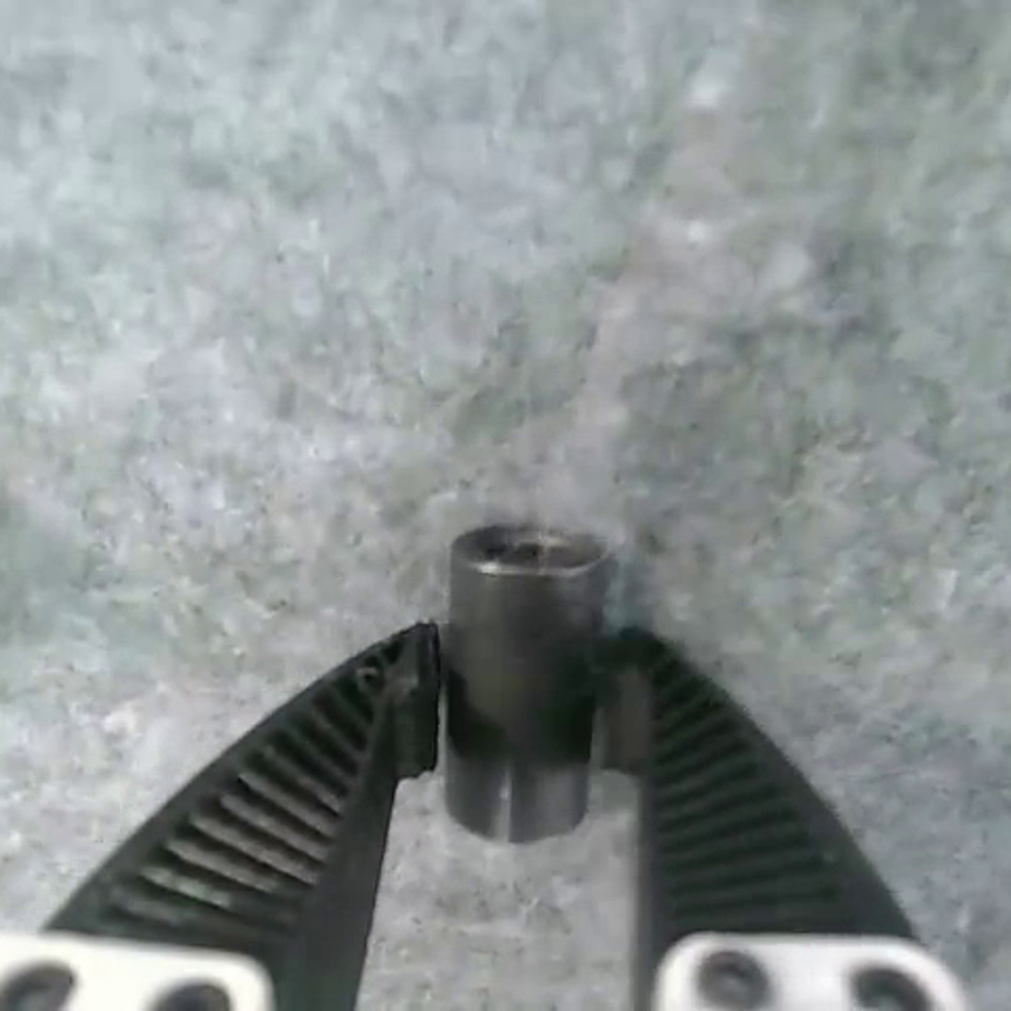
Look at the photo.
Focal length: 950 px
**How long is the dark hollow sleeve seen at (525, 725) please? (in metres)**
About 0.038 metres.

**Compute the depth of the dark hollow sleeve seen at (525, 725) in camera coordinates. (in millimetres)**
About 111 millimetres.

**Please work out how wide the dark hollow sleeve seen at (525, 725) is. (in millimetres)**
About 18 millimetres.

